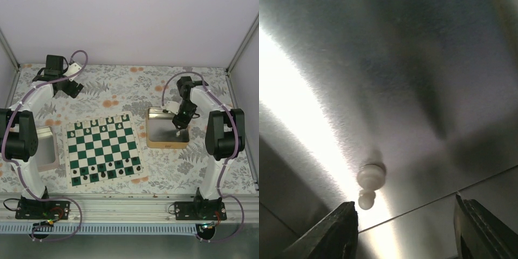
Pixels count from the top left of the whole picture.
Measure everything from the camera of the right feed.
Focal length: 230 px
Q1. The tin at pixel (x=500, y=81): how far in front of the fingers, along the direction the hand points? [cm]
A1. about 4.1 cm

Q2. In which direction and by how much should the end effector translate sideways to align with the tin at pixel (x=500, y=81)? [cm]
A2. right 4.3 cm

